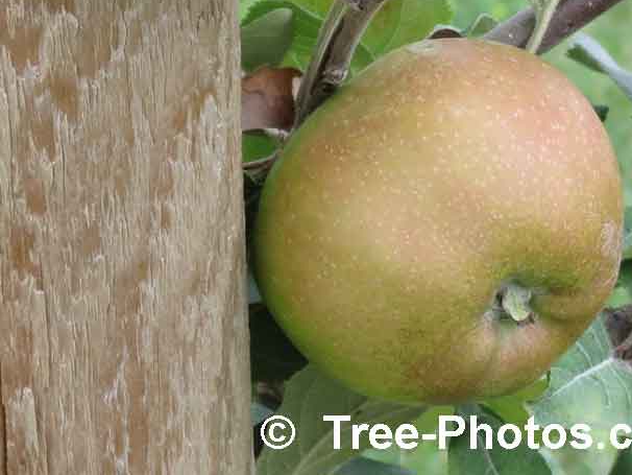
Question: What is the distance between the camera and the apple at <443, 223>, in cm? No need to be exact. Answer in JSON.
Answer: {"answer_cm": 45}

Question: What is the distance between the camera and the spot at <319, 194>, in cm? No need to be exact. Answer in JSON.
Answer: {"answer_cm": 46}

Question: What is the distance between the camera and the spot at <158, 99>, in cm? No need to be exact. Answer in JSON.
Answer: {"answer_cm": 44}

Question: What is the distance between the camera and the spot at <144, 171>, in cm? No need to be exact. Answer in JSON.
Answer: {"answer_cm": 44}

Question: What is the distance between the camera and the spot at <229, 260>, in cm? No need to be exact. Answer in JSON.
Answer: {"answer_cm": 47}

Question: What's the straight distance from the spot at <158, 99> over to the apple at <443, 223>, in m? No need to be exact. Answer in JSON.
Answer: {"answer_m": 0.06}

